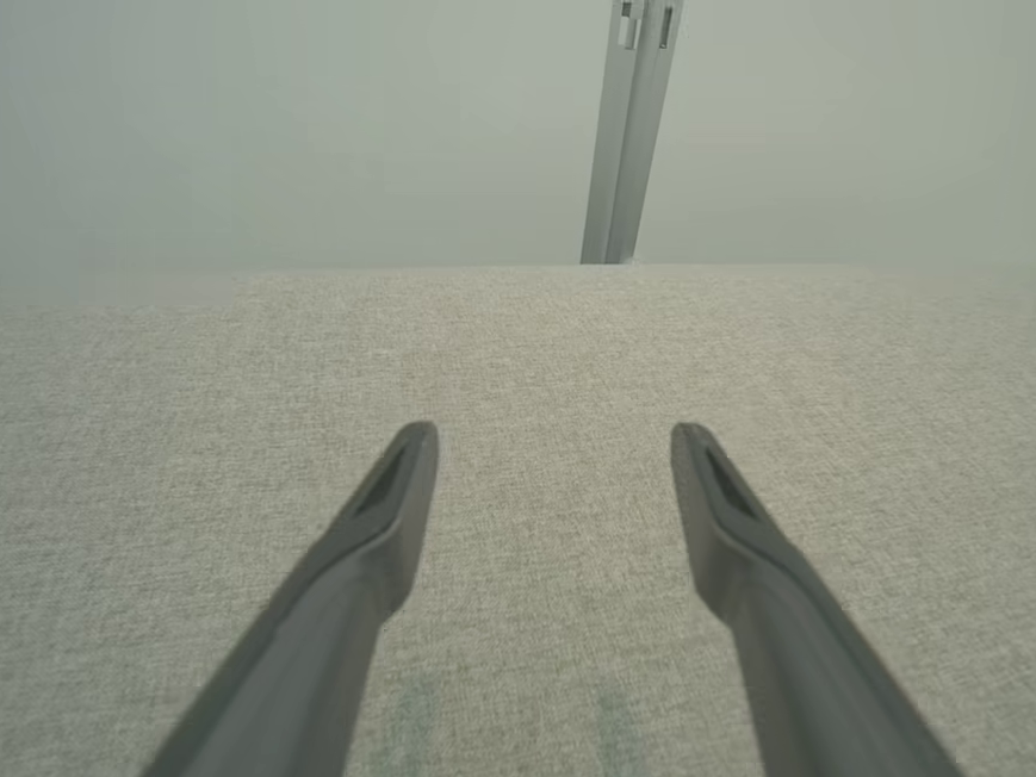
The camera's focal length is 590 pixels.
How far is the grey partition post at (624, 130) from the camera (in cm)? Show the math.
True size ≈ 6.5 cm
Edge pixels: (598, 127), (657, 134)
Size in the image = √((657 - 598)² + (134 - 127)²) = 59 px
Depth = focal length · true size / size in the image = 590 · 6.5 / 59 = 65.0 cm
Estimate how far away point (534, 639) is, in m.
0.154
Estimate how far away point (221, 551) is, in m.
0.165
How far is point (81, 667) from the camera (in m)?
0.136
